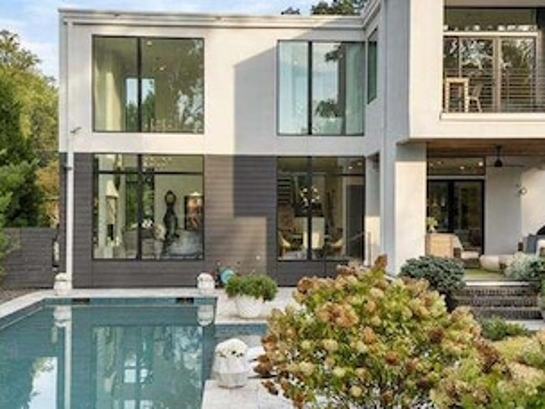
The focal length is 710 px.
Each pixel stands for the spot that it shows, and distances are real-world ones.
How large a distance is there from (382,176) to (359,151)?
319cm

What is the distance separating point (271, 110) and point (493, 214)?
6.30 meters

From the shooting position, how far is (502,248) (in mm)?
18065

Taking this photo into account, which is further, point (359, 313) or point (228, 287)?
point (228, 287)

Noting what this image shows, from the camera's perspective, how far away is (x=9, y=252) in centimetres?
1782

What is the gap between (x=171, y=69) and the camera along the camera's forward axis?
1812 cm

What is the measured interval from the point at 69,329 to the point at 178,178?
5987 millimetres

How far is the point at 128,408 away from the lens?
764 centimetres

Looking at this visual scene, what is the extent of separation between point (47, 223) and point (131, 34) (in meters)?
7.87

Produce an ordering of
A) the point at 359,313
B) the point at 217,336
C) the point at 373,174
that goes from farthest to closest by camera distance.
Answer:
the point at 373,174, the point at 217,336, the point at 359,313

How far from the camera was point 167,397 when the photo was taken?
8.06m

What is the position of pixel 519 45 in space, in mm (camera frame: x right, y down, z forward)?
(4987, -3198, 14387)

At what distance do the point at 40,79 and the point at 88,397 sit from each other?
120 ft

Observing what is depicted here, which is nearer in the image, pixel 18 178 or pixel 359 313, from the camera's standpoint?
pixel 359 313

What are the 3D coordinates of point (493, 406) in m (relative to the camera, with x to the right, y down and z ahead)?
(0.81, 0.74, 2.53)

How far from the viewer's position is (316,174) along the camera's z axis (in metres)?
18.2

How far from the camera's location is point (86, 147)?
693 inches

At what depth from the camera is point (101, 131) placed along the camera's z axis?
58.2 feet

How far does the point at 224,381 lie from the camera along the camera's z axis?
7.40 meters

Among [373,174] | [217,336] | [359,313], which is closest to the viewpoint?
[359,313]

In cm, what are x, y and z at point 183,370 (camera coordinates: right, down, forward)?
(-120, 226, 951)

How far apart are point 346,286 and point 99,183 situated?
13.2m

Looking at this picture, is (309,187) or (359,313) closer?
(359,313)
